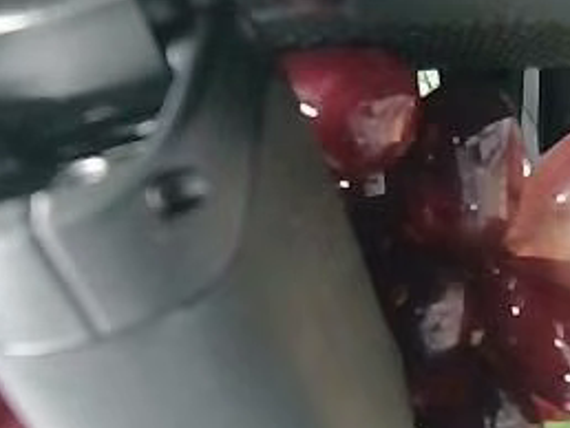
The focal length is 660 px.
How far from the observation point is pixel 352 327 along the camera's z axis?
66 millimetres

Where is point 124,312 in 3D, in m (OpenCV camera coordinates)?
(-0.012, 0.007, 0.051)

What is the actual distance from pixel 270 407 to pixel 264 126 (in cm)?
2.4

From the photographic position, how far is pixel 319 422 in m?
0.06

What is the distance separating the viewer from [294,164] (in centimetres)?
5.9

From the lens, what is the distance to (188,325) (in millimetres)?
52

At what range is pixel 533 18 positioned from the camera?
6.1 centimetres

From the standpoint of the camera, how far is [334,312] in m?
0.06

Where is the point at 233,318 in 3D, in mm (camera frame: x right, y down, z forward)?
(-4, 8, 53)

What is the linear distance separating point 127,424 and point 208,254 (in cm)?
1.6

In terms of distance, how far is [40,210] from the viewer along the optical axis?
1.92 inches

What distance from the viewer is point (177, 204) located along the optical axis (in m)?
0.05

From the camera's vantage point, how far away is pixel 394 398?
2.94 inches

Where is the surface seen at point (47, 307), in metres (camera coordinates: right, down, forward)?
(-0.017, 0.007, 0.051)

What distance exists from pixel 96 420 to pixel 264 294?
0.055 feet
